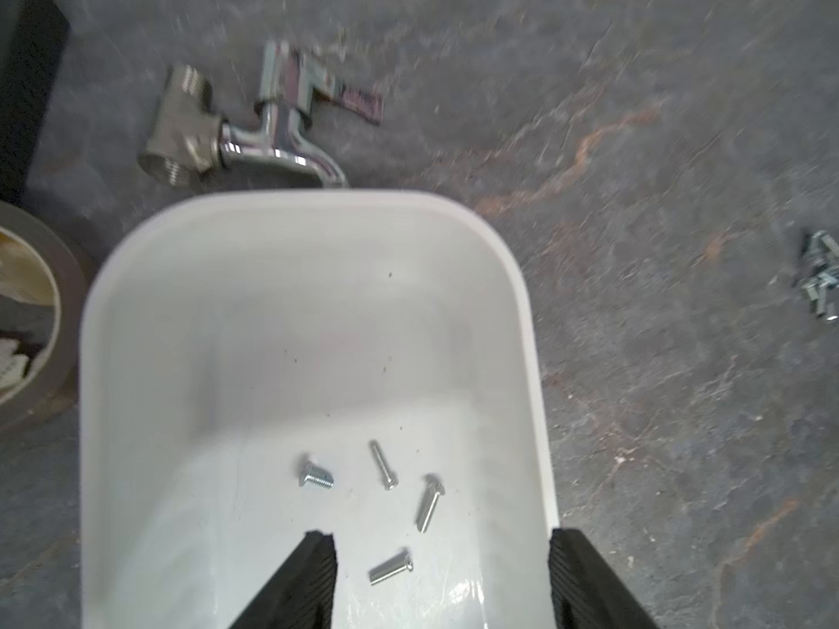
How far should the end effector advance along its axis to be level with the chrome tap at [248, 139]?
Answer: about 15.3 cm
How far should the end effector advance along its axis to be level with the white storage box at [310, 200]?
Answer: about 9.5 cm
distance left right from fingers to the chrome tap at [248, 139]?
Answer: 9.4 cm left
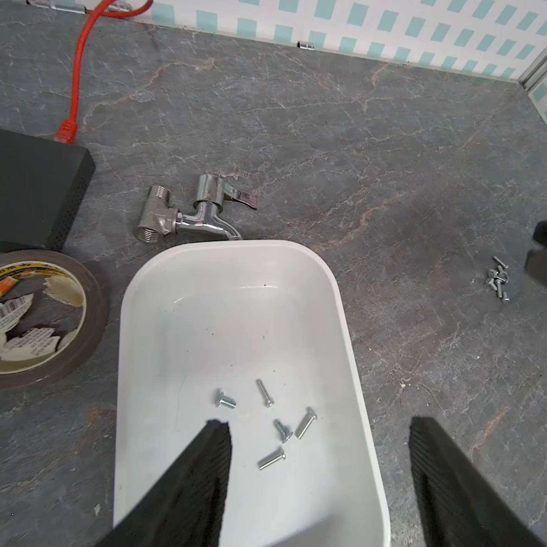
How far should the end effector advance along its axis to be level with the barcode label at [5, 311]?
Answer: about 13.0 cm
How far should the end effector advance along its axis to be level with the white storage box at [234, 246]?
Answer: about 16.9 cm
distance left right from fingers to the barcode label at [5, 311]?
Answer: 23.6 cm left
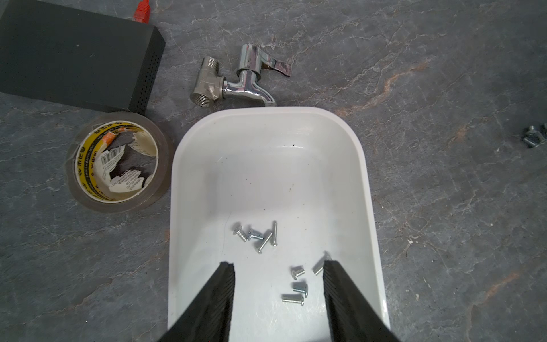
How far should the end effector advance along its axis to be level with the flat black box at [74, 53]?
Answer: about 17.3 cm
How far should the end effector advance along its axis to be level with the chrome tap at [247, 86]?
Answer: about 17.3 cm
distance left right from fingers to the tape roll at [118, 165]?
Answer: 17.5 cm left
